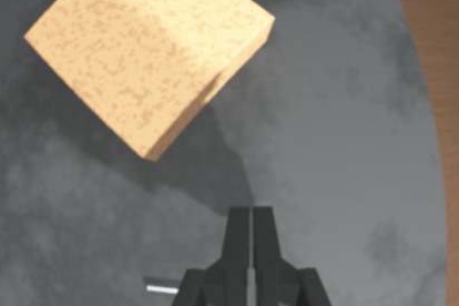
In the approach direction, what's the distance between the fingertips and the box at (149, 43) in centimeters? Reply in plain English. Approx. 3.1 centimetres.
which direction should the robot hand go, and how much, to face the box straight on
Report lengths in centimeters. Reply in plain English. About 5.1 centimetres to the left and 8.5 centimetres up.
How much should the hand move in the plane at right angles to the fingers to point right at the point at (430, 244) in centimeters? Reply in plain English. Approximately 13.1 centimetres to the right and 4.0 centimetres down.
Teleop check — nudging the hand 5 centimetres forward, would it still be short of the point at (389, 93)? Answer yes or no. yes
